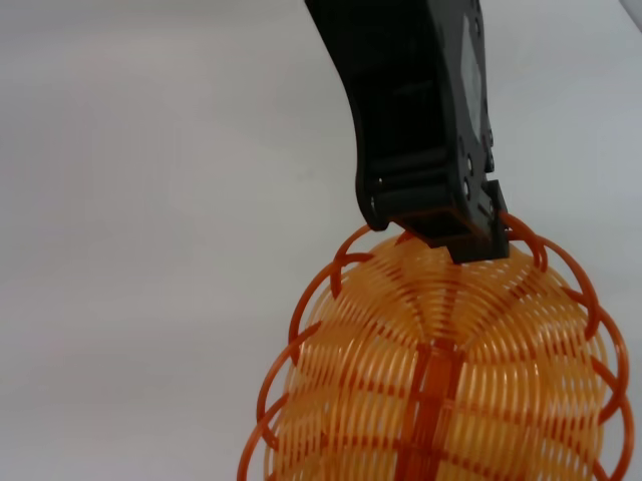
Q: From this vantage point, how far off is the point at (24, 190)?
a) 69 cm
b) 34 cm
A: b)
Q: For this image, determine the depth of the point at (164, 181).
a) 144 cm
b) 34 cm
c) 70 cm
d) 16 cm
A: b)
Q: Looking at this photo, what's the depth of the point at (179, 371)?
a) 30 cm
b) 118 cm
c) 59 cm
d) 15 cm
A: a)
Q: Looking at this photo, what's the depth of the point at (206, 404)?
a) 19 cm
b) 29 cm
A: b)
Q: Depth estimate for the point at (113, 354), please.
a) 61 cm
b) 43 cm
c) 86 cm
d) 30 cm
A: d)
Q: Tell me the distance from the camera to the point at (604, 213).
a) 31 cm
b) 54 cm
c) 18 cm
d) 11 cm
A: a)
